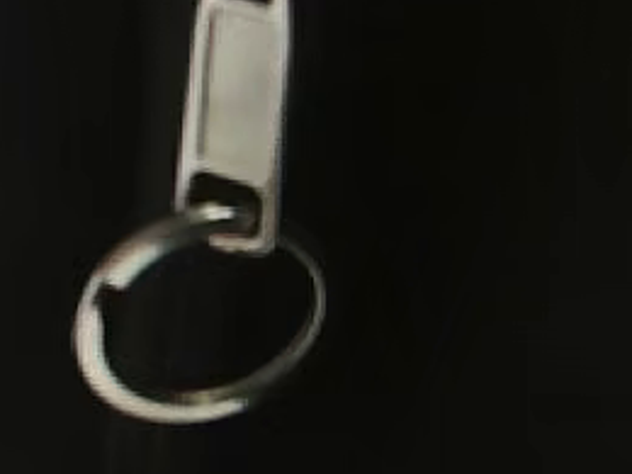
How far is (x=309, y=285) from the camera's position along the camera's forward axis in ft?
0.355

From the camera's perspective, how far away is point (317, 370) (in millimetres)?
110

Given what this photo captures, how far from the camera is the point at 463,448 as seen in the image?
0.108m

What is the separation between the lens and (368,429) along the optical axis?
0.110m

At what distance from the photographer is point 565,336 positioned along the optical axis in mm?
103

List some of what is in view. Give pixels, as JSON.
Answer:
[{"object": "zipper", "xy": [249, 64]}, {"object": "thin steel split ring", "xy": [195, 326]}]

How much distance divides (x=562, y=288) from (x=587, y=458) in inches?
0.60

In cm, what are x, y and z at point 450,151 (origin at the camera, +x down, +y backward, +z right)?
(-0.7, -10.2, 1.1)

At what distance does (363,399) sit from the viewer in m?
0.110

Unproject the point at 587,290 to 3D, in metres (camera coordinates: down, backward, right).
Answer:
(0.004, -0.101, 0.022)

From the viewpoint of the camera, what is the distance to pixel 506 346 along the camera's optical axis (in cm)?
10.5

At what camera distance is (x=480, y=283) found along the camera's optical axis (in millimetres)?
104
